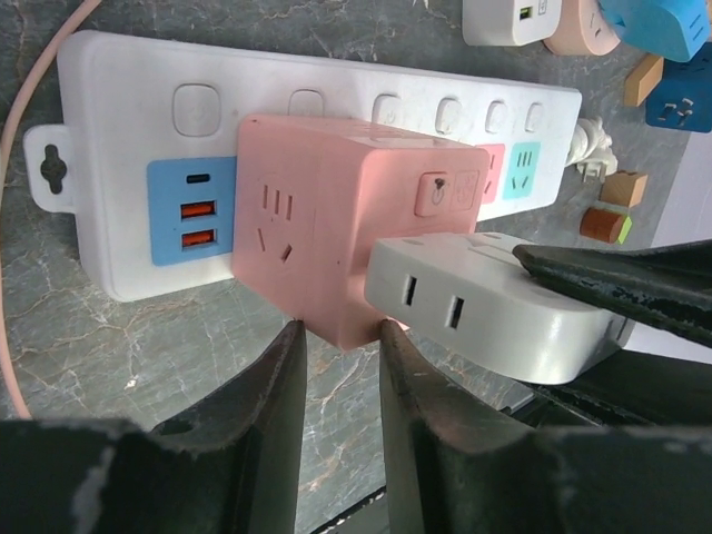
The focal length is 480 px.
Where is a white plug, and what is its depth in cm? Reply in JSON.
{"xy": [480, 306], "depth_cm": 9.8}
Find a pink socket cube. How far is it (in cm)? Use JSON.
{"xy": [335, 223], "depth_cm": 12.7}
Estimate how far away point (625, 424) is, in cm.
9.6
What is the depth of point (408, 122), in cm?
20.8
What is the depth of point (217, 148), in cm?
15.6
